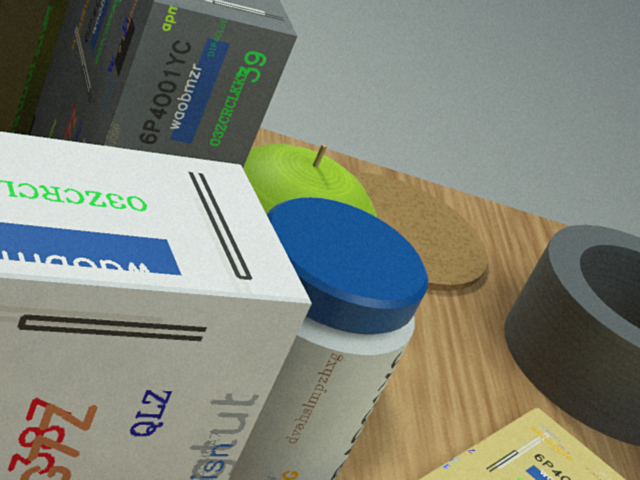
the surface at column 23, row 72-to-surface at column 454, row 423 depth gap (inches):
3.7
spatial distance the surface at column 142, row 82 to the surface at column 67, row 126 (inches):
2.5
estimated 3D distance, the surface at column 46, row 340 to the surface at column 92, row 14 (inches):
6.2
